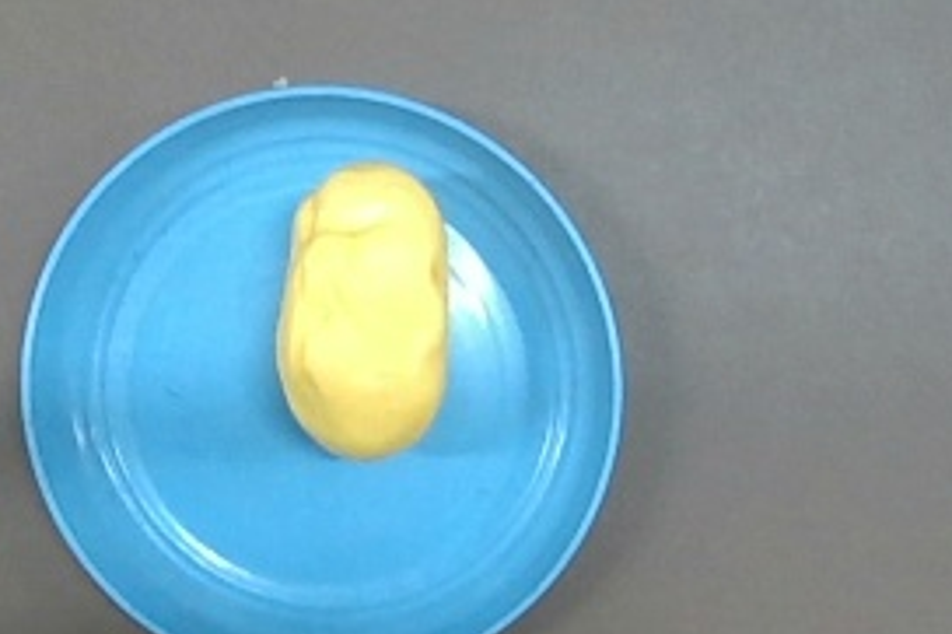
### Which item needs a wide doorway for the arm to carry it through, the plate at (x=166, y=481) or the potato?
the plate

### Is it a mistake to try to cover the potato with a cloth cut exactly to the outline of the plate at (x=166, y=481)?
no

